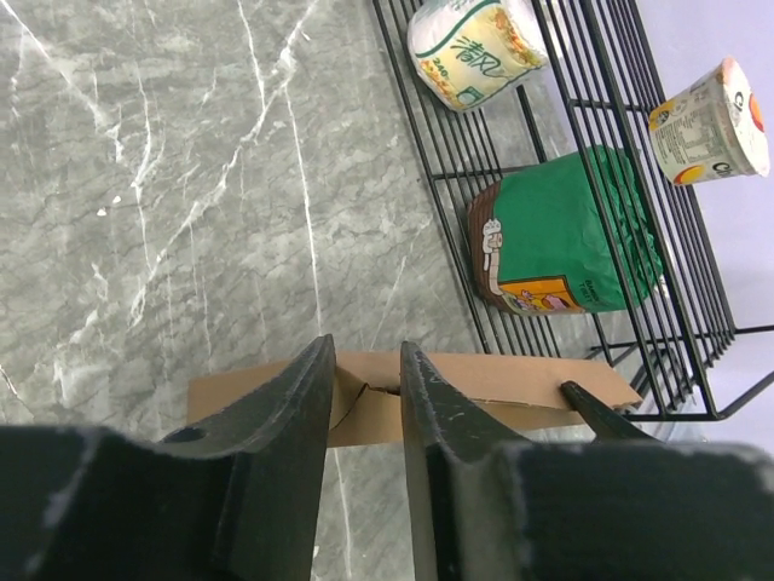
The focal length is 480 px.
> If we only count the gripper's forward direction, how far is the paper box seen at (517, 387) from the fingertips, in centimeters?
1.6 centimeters
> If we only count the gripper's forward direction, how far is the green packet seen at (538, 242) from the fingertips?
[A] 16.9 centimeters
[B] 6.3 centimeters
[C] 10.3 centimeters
[A] 16.9 centimeters
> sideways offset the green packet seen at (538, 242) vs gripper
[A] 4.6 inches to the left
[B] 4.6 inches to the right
[B] 4.6 inches to the right
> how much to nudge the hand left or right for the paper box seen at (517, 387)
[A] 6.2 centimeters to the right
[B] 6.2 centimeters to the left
[A] 6.2 centimeters to the right
